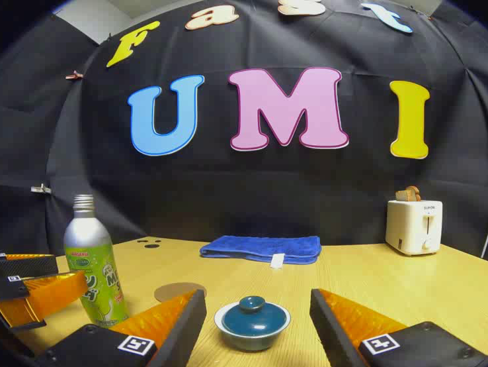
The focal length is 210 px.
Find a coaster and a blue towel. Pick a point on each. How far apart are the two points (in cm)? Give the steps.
Coaster: pixel (169, 291), depth ~ 33.1 cm
Blue towel: pixel (231, 246), depth ~ 63.0 cm
Difference in the image plane ~ 8.7 cm
Depth difference = 63.0 - 33.1 = 29.9 cm
Distance = sqrt(difference in the image plane**2 + depth difference**2) = sqrt(8.7**2 + 29.9**2) = 31.1 cm
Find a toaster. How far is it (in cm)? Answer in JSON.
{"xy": [413, 216], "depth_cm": 44.7}
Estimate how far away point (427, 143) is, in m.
0.519
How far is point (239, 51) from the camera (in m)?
0.562
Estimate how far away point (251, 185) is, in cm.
68.1
